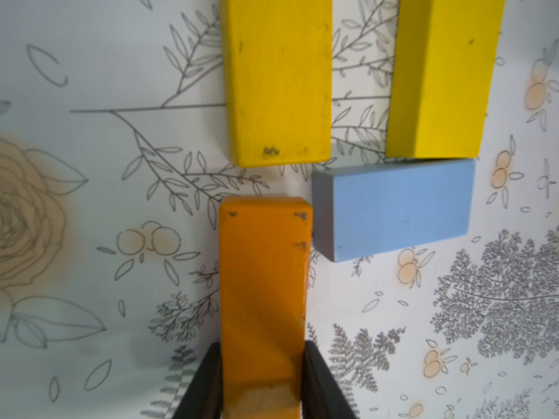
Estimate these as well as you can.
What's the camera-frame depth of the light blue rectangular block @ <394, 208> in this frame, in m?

The camera is 0.093 m from the light blue rectangular block @ <394, 208>.

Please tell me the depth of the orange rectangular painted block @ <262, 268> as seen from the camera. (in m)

It's roughly 0.078 m from the lens.

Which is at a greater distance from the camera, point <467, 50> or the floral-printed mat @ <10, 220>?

Point <467, 50> is deeper.

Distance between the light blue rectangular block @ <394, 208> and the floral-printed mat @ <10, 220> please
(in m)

Roughly 0.119 m.

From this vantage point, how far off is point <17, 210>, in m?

Roughly 0.065 m.

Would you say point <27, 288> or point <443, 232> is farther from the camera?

That's point <443, 232>.

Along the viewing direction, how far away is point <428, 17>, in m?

Close to 0.084 m.

